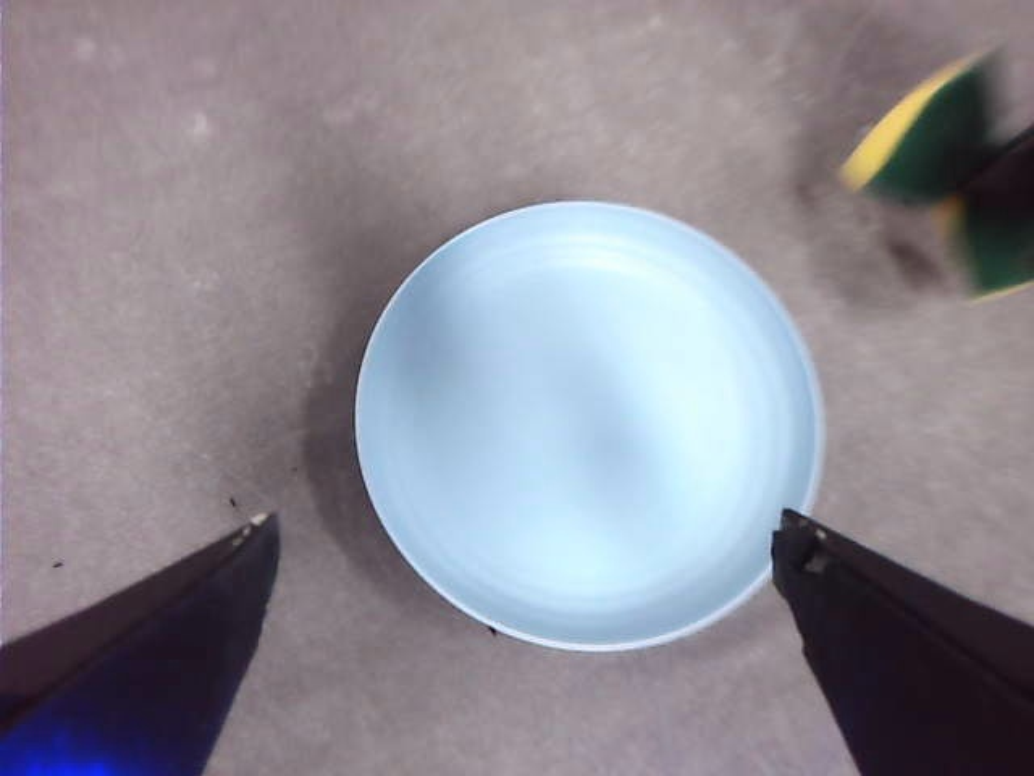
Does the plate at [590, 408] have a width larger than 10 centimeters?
yes
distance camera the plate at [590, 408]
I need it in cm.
It's about 33.9 centimeters away.
